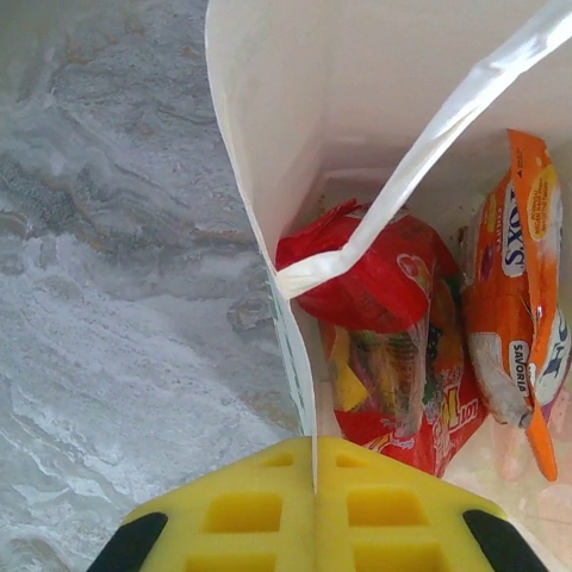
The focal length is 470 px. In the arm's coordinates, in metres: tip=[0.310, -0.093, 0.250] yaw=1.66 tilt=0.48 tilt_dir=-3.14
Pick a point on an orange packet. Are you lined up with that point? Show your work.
Orange packet: pixel (520, 334)
Going straight down, the gripper lands at: (295, 349)
Error right in the image ~ 0.085 m
Error up in the image ~ 0.019 m
Image right, in the arm's axes = (cos(yaw), sin(yaw)) = (cos(1.66), sin(1.66)) = (-0.089, 0.996)
Image up, in the arm's axes = (-sin(yaw), cos(yaw)) = (-0.996, -0.089)
Move = error right * image right + error up * image up = 0.085 * (-0.089, 0.996) + 0.019 * (-0.996, -0.089) = (-0.026, 0.083) m
Target = tip + move = (0.310, -0.093) + (-0.026, 0.083) = (0.284, -0.010) m
Distance to move = sqrt((-0.026)**2 + 0.083**2) = 0.087 m
Lined up (within 0.02 m)? 0.087 >= 0.02, so no
